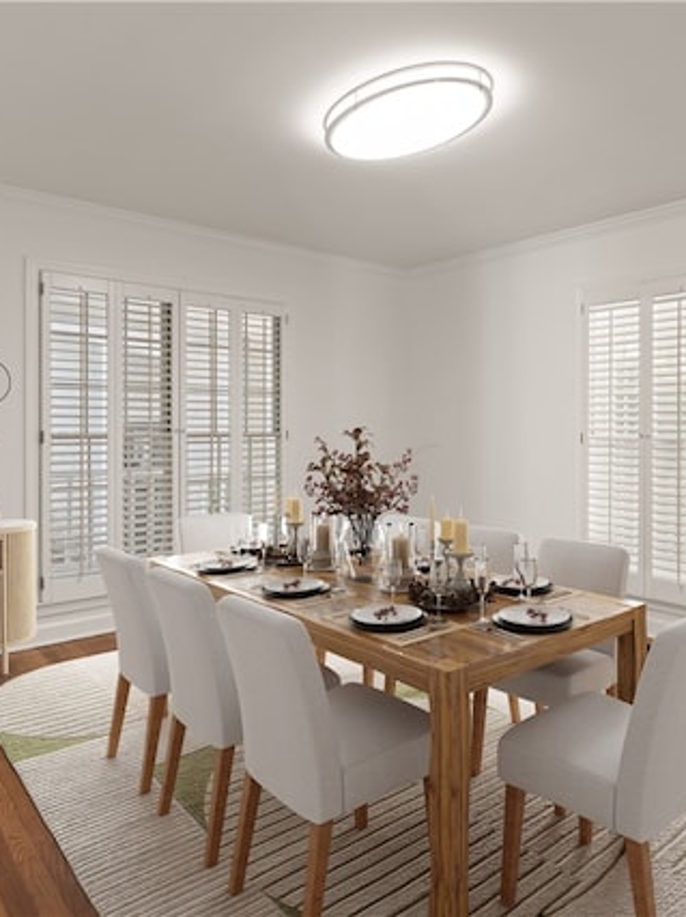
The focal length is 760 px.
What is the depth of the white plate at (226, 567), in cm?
319.9
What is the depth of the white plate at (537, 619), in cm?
239.6
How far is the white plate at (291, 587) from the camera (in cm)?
283.0
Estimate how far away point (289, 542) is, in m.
3.389
